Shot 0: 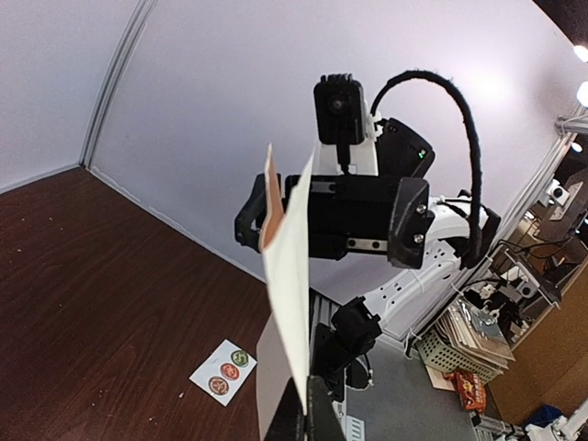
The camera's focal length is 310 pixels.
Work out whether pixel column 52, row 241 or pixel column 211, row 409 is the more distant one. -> Pixel column 52, row 241
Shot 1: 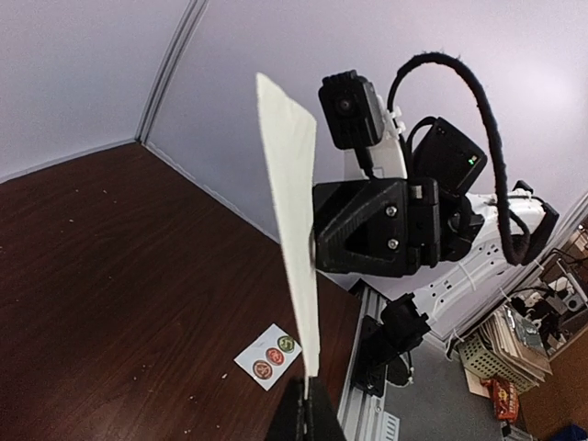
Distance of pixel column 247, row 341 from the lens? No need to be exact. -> 18in
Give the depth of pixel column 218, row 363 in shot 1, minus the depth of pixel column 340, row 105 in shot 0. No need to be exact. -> 7in
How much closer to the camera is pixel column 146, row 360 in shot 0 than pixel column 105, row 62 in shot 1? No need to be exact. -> 4in
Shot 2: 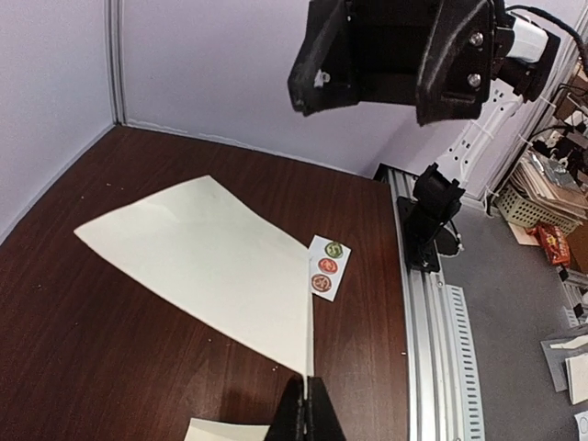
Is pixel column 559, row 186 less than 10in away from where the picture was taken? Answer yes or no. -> No
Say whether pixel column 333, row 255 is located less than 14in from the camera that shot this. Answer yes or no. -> No
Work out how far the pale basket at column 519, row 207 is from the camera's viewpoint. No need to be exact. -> 26in
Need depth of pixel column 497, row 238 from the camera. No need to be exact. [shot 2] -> 26in
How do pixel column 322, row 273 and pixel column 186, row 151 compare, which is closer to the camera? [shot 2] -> Pixel column 322, row 273
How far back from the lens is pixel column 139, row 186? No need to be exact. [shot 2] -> 21in
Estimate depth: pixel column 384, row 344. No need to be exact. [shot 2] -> 16in
